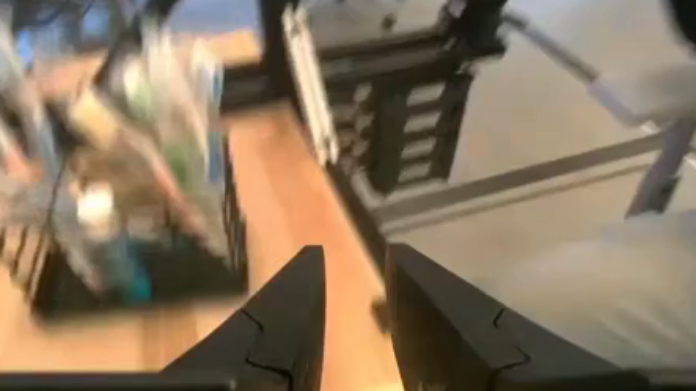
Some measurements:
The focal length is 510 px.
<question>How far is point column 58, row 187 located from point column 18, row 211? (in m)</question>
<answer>~0.028 meters.</answer>
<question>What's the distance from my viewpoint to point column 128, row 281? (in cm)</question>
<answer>~35.3 centimeters.</answer>
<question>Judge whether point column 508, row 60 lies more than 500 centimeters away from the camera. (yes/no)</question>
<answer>No.</answer>
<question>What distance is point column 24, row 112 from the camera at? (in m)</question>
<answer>~0.302 meters.</answer>
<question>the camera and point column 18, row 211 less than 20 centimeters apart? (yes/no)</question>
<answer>No.</answer>
